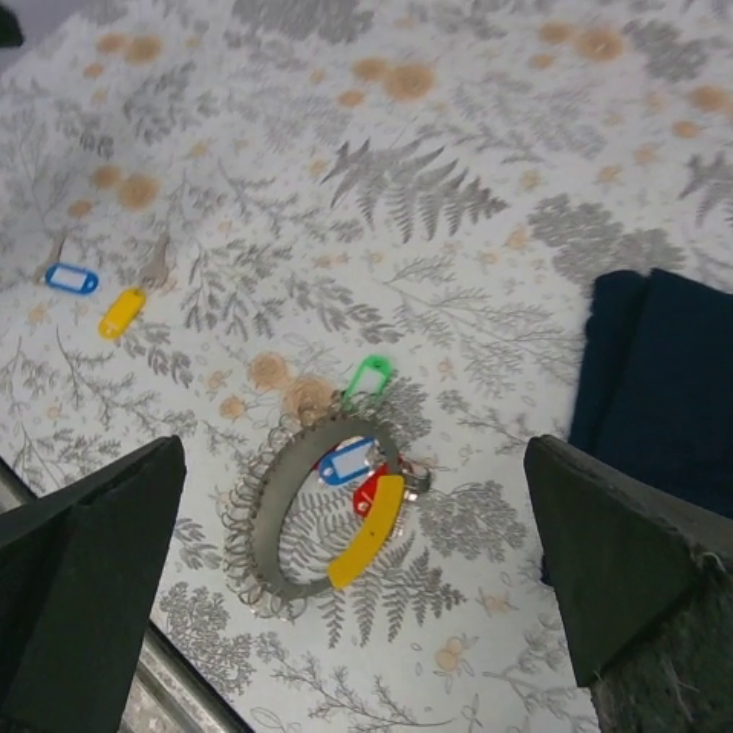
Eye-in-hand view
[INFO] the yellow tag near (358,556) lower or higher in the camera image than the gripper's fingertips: Lower
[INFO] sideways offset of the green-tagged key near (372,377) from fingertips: Right by 1 centimetre
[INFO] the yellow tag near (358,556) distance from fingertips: 26 centimetres
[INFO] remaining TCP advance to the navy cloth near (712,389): 15 centimetres
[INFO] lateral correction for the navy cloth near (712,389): Right by 22 centimetres
